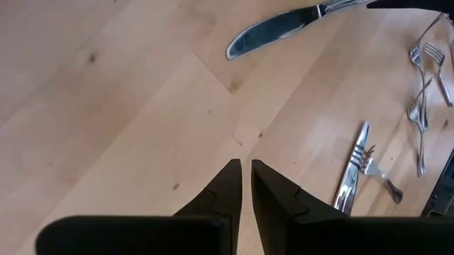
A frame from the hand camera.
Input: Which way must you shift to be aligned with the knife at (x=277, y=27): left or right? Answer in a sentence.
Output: The lateral correction needed for the knife at (x=277, y=27) is to the right.
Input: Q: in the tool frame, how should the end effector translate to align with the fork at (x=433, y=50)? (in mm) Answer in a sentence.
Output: The sideways and vertical offset from the gripper's axis to the fork at (x=433, y=50) is 296 mm to the right and 51 mm up.
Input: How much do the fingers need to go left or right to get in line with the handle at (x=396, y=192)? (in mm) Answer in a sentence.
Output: The side-to-side move that centers the gripper on the handle at (x=396, y=192) is 252 mm to the right.
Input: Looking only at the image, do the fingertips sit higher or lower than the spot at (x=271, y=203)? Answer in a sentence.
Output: The fingertips are higher in the image.
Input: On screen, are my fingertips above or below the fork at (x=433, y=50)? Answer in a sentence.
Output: The fingertips appear below the fork at (x=433, y=50) in the photo.
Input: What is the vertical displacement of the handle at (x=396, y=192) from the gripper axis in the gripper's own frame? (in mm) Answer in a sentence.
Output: In the wrist view, the vertical jog that puts the tool tip in line with the handle at (x=396, y=192) is 159 mm down.
